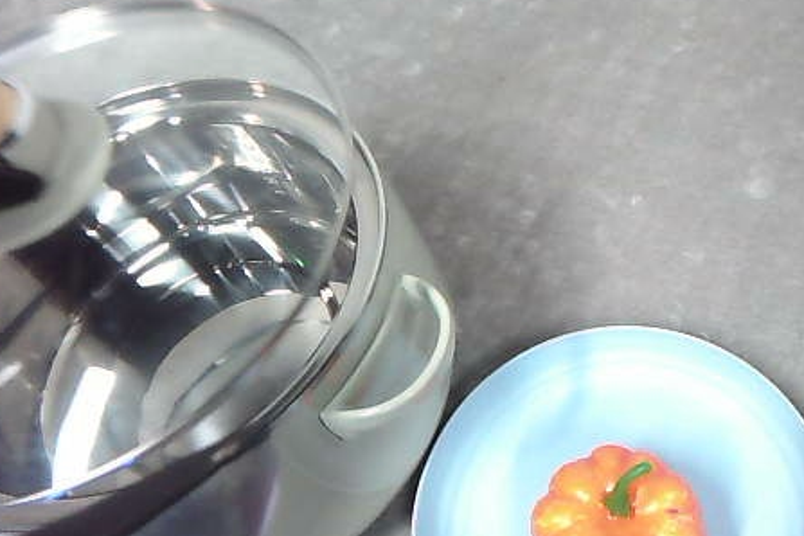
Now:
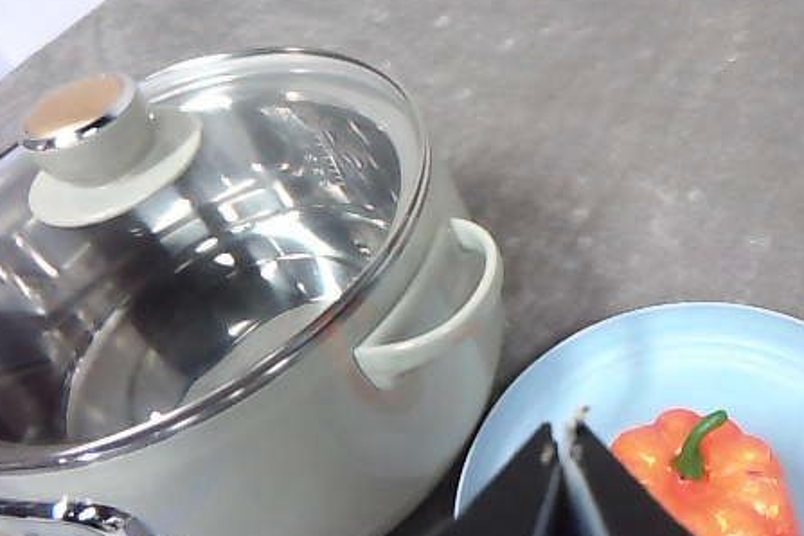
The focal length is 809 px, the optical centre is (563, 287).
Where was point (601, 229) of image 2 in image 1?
[547, 232]
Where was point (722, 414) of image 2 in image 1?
[648, 464]
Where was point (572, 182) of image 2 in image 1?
[521, 179]
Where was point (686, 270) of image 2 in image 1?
[625, 281]
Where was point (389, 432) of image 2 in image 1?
[352, 469]
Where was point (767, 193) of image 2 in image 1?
[703, 203]
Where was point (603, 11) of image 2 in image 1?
out of view
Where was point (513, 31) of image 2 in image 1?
out of view
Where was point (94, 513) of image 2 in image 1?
out of view
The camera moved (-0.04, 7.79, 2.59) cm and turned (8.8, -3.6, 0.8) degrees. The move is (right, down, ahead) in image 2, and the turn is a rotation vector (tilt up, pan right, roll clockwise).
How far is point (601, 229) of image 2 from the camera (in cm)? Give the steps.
Match in image 1: (547, 232)
Lens distortion: small
Corrected for the turn = (547, 232) rotated by (-8.8, 3.6, -0.8) degrees = (598, 356)
Parallax in y = 356 - 229 = 127 px
Pixels from centre = 356 - 287 = 69 px
Depth = (focal length * move down - pixels from centre * move ahead) / parallax = (809 * 7.79 - 69 * 2.59) / 127 = (6302.11 - 178.71) / 127 = 6123.4 / 127 = 48.2 cm
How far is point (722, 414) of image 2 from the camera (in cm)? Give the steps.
Match in image 1: (648, 464)
Lens distortion: small
Corrected for the turn = (648, 464) rotated by (-8.8, 3.6, -0.8) degrees = (709, 600)
Parallax in y = 600 - 414 = 186 px
Pixels from centre = 600 - 287 = 313 px
Depth = (focal length * move down - pixels from centre * move ahead) / parallax = (809 * 7.79 - 313 * 2.59) / 186 = (6302.11 - 810.67) / 186 = 5491.44 / 186 = 29.5 cm
